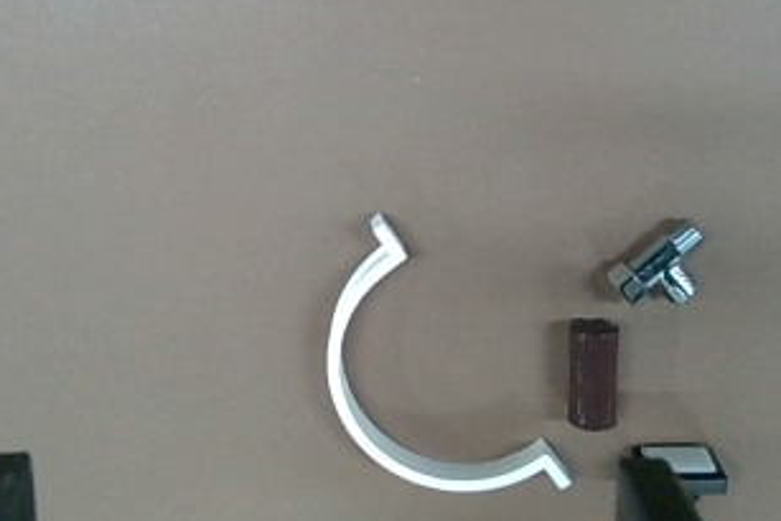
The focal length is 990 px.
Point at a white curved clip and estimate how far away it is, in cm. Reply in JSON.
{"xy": [438, 473], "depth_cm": 60.2}
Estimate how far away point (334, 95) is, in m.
0.58
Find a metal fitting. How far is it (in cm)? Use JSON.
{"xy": [652, 270], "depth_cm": 57.8}
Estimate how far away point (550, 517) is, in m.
0.62
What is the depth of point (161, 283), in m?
0.60
